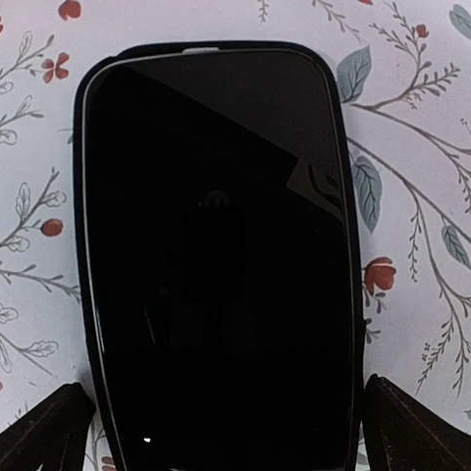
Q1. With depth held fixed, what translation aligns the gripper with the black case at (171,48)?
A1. Shift 1.5 centimetres to the left and 9.9 centimetres up.

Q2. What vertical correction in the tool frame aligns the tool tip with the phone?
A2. Shift 5.0 centimetres up to line up.

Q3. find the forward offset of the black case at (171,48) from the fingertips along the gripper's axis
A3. 4.0 centimetres more.

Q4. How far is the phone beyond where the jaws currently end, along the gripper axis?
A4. 1.8 centimetres more.

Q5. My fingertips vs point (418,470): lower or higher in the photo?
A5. In the photo, the fingertips appear higher than point (418,470).

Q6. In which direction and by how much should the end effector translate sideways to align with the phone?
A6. Roughly 0.2 centimetres to the left.

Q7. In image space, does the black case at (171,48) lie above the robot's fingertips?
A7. Yes.

